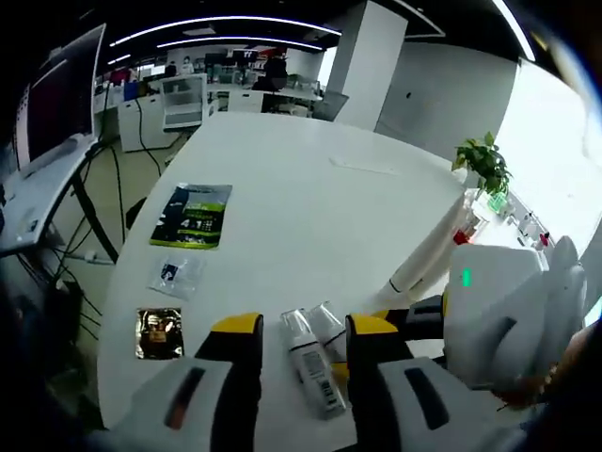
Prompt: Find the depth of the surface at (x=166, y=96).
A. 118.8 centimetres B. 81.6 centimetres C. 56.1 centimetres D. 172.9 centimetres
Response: A. 118.8 centimetres

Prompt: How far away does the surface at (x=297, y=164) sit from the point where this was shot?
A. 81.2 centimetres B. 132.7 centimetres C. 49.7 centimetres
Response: C. 49.7 centimetres

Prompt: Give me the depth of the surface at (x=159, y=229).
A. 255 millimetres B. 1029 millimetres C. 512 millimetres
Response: A. 255 millimetres

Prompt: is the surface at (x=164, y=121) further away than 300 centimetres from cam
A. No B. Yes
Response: A. No

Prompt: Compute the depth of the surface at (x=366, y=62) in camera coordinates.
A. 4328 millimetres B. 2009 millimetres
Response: B. 2009 millimetres

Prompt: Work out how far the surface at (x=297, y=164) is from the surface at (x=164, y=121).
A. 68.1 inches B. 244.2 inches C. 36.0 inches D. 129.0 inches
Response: A. 68.1 inches

